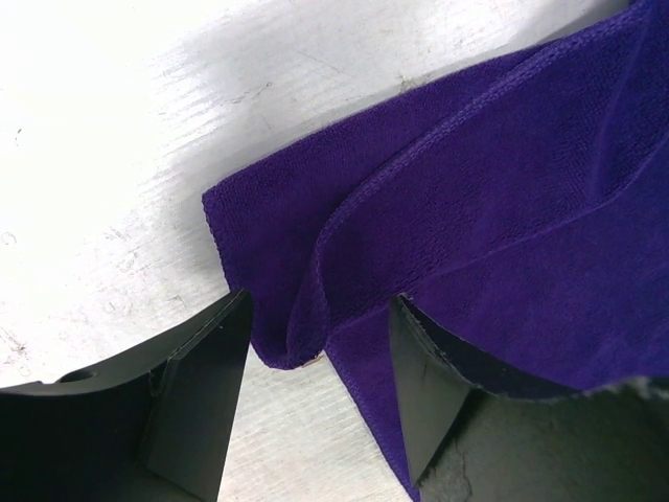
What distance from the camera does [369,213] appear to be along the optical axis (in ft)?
0.560

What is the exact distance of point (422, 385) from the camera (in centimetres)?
9.1

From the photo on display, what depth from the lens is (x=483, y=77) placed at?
0.535 feet

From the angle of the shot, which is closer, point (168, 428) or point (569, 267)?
point (168, 428)

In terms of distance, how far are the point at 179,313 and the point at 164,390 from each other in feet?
0.357

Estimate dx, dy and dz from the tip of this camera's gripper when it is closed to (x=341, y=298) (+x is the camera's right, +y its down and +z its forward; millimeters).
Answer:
(9, 1, 26)

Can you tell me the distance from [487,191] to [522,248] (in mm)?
43

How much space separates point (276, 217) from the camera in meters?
0.163

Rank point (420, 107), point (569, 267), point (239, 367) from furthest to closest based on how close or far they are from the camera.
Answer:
point (569, 267) > point (420, 107) > point (239, 367)

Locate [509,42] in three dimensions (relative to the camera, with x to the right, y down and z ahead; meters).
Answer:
(0.073, -0.088, 0.168)

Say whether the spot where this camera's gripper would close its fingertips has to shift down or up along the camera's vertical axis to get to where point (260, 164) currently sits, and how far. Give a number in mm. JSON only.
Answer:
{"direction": "up", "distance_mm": 51}

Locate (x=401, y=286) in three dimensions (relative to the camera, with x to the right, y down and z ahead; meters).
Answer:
(0.031, 0.013, 0.182)

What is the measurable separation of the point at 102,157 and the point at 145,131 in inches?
0.74

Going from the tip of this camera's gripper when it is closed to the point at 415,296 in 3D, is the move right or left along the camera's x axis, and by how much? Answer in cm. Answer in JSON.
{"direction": "right", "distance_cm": 4.5}

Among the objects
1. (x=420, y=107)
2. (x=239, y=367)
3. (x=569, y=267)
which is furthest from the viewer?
(x=569, y=267)

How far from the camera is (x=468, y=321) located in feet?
0.692

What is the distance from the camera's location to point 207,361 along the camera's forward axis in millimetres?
101

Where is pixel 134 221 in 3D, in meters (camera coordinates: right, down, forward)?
(-0.079, -0.014, 0.162)

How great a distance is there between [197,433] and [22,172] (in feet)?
0.400

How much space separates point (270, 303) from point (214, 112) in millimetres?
79

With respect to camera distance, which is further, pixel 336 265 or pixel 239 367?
pixel 336 265

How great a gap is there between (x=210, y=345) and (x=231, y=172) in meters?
0.083

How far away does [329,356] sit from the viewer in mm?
201

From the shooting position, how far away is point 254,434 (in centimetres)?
20.9

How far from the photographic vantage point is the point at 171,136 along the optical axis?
6.09 inches

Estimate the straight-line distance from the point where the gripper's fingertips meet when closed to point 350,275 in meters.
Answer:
0.030

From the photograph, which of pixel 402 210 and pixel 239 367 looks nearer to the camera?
pixel 239 367
